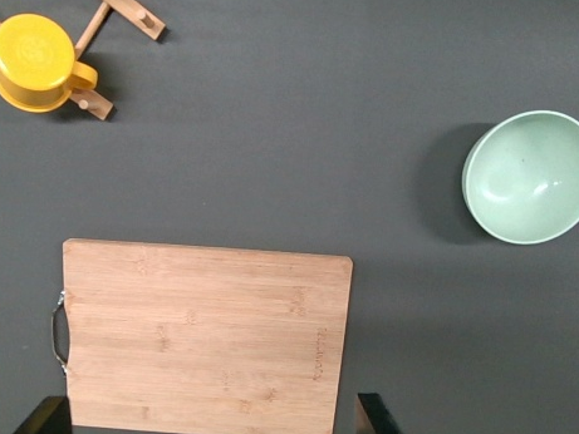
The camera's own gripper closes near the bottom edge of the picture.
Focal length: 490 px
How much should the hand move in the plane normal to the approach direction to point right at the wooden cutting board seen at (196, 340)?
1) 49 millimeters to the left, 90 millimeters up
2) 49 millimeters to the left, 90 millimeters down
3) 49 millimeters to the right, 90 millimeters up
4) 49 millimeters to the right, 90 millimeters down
2

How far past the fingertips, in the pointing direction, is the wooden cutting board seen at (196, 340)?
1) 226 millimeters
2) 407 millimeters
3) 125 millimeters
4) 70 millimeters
2

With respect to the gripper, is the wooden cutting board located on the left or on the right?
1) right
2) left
2

